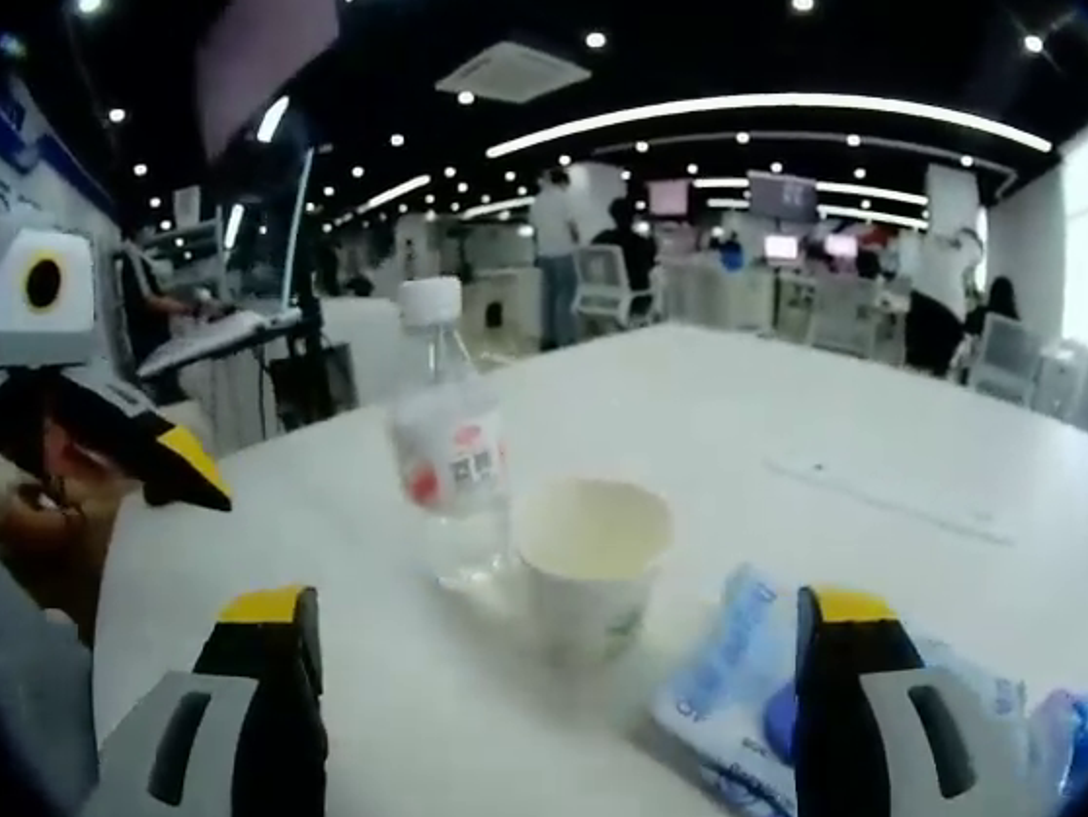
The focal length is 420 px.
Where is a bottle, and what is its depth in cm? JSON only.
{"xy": [443, 426], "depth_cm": 19.2}
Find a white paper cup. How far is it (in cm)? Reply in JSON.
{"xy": [591, 537], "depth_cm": 18.3}
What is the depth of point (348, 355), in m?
1.764
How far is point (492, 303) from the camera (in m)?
4.912
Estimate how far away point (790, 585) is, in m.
0.214
